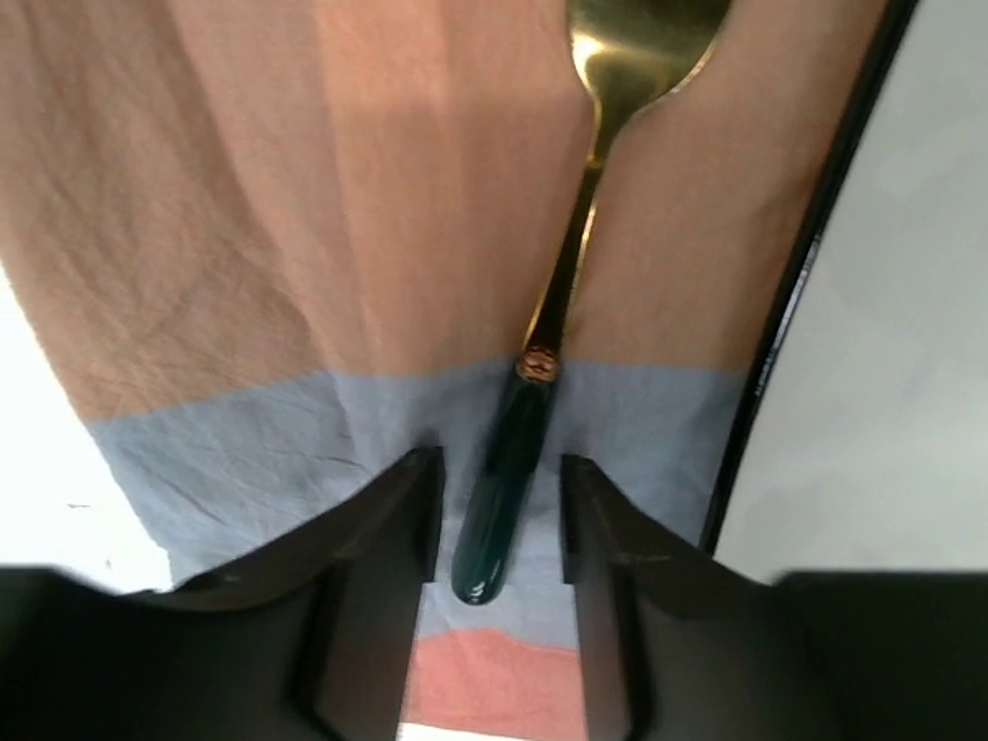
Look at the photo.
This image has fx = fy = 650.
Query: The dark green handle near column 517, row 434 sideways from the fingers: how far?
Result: 0.2 inches to the right
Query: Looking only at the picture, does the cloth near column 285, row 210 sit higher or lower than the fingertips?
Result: Higher
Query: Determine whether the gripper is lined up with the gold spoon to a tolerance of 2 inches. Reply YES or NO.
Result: NO
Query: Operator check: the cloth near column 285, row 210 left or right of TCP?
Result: Left
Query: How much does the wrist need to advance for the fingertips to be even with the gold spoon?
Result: 0.5 inches
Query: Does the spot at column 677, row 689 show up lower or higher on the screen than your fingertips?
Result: Lower
